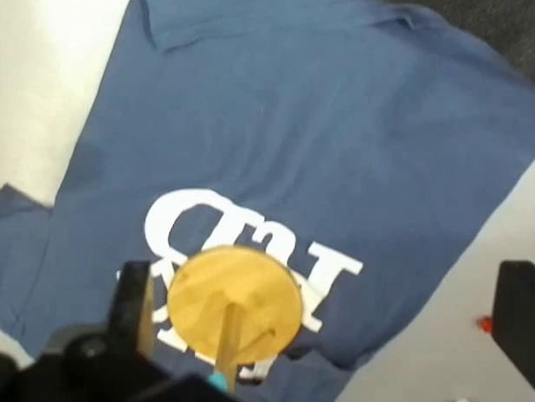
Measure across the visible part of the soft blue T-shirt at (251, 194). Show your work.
Actual span ≈ 44.3 cm
Opposite edges: (99, 89), (420, 310)
Apparent span = √((420 − 99)² + (310 − 89)²) = 390 px
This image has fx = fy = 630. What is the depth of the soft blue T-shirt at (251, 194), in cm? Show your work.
Depth = focal length × actual span ÷ apparent span = 630 × 44.3 ÷ 390 = 71.6 cm
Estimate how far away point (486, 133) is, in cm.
66.3
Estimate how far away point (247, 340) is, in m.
0.78
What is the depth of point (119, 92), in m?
0.69
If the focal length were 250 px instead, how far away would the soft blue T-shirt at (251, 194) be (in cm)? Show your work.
Depth = focal length × actual span ÷ apparent span = 250 × 44.3 ÷ 390 = 28.4 cm
